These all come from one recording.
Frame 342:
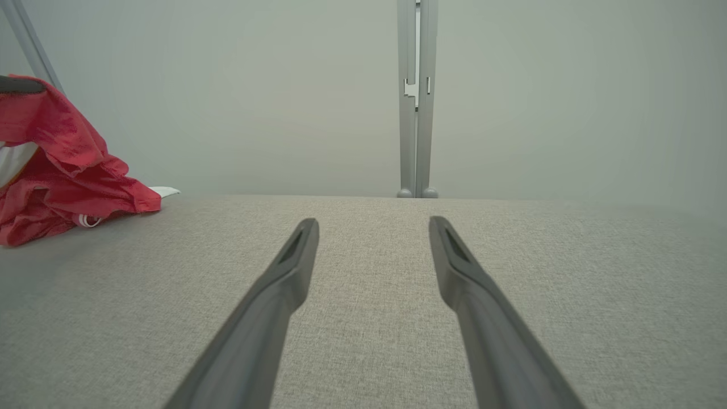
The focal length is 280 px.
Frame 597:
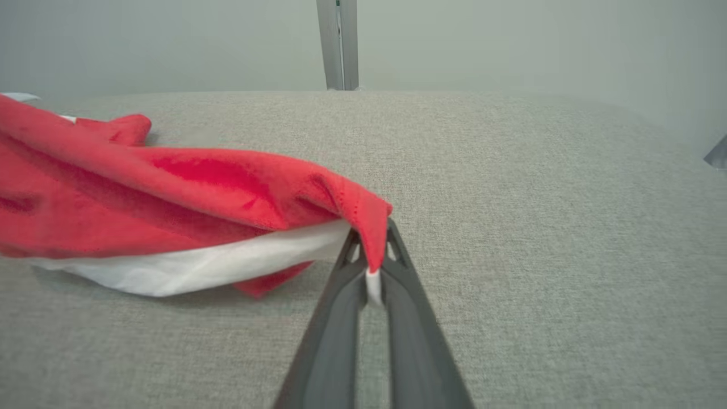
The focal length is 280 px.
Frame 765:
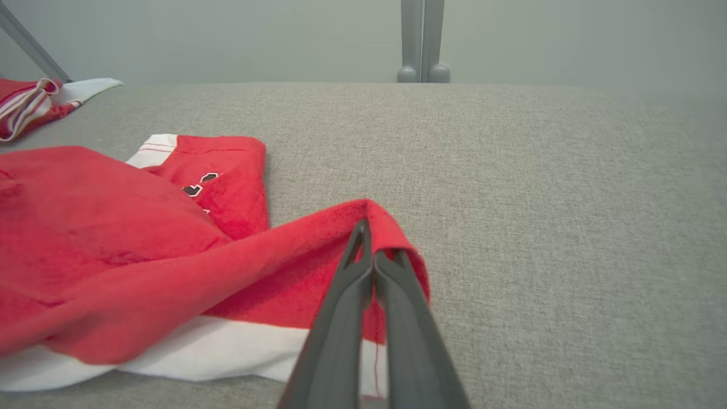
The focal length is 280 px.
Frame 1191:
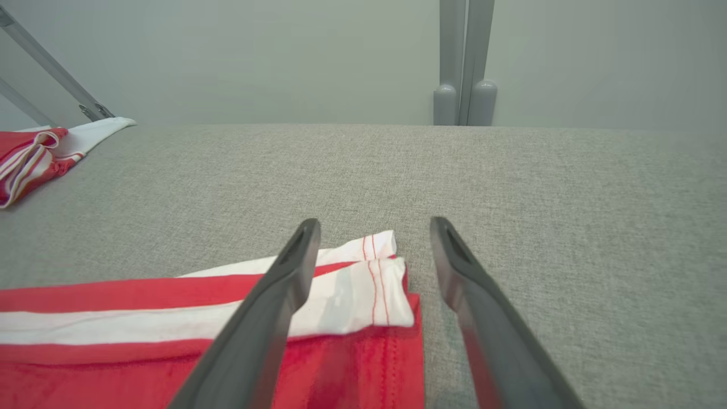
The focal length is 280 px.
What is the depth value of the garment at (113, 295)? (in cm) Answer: 15.2 cm
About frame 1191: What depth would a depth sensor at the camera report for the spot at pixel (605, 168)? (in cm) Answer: 18.7 cm
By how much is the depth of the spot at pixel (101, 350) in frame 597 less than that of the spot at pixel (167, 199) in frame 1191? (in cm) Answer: 11.0 cm
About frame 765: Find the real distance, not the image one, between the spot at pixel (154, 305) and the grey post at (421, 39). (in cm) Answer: 57.8 cm
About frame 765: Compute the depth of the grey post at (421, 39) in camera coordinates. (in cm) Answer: 52.7 cm
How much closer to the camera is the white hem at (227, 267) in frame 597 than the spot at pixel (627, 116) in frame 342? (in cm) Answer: 44.3 cm
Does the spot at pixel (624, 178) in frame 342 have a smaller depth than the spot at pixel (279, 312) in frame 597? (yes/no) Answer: no
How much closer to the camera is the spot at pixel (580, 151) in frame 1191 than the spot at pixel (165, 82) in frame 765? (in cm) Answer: 50.4 cm
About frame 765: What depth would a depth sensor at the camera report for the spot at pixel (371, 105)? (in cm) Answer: 27.7 cm
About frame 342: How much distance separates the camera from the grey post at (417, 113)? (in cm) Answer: 64.1 cm
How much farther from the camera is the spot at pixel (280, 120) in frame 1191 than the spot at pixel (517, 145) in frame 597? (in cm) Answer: 40.5 cm
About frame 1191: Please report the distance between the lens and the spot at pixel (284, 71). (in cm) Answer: 54.3 cm
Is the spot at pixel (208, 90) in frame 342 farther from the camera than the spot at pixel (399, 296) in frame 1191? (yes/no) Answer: yes
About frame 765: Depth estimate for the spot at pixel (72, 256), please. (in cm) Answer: 13.3 cm
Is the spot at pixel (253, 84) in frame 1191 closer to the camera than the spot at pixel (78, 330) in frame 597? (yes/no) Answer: no
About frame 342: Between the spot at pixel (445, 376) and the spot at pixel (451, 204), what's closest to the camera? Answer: the spot at pixel (445, 376)
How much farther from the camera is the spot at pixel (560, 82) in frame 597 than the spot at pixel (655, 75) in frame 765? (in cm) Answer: 12.2 cm
